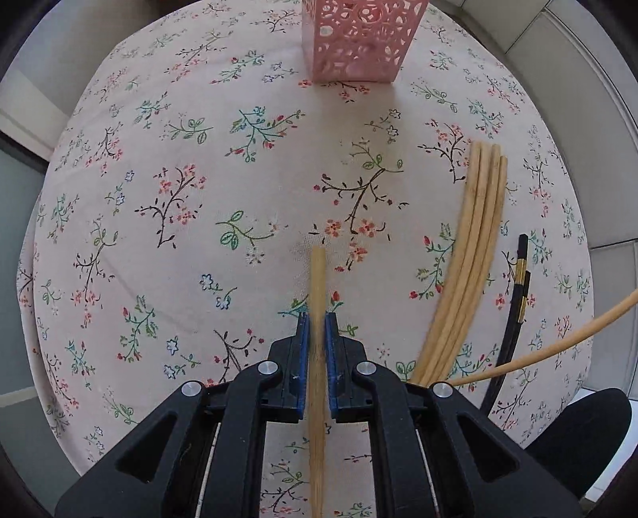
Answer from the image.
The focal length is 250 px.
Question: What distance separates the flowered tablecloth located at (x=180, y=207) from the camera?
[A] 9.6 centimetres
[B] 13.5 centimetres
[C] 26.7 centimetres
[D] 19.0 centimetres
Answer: [B] 13.5 centimetres

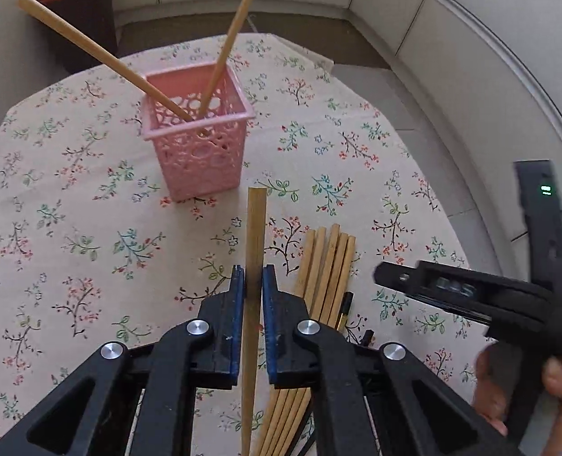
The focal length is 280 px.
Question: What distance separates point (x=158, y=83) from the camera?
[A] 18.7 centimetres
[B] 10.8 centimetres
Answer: [A] 18.7 centimetres

